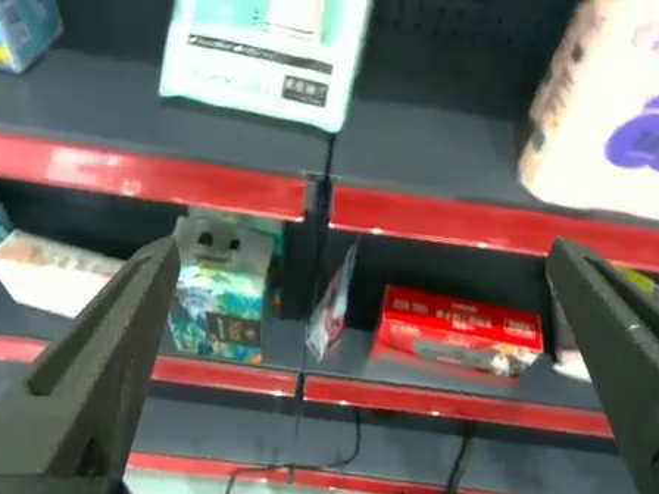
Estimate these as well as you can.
Question: how wide the red box at (483,337) is in cm?
Answer: 10.0

Question: Along the viewing direction, how far away is the light blue pack at (261,53) in cm?
Answer: 44.3

Question: Estimate depth: the red box at (483,337). (in cm)
Answer: 69.5

Question: Range to the teal box at (218,310) in cm?
Answer: 62.6

